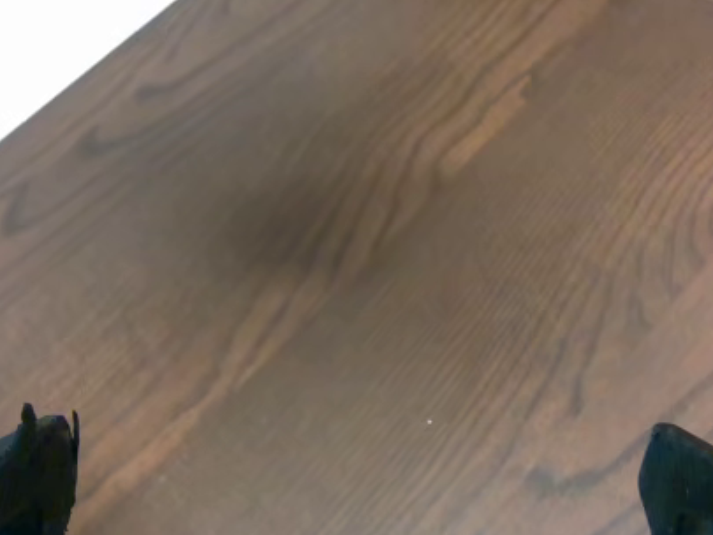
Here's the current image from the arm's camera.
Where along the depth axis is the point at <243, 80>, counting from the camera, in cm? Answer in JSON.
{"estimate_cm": 52.3}
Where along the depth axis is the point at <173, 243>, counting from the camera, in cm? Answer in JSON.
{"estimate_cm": 46.8}
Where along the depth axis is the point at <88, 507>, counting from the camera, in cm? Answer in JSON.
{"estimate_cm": 39.7}
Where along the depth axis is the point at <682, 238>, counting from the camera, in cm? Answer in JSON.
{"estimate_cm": 40.6}
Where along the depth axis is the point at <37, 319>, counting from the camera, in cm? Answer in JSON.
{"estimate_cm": 46.0}
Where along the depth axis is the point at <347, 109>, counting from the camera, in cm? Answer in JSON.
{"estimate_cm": 49.2}
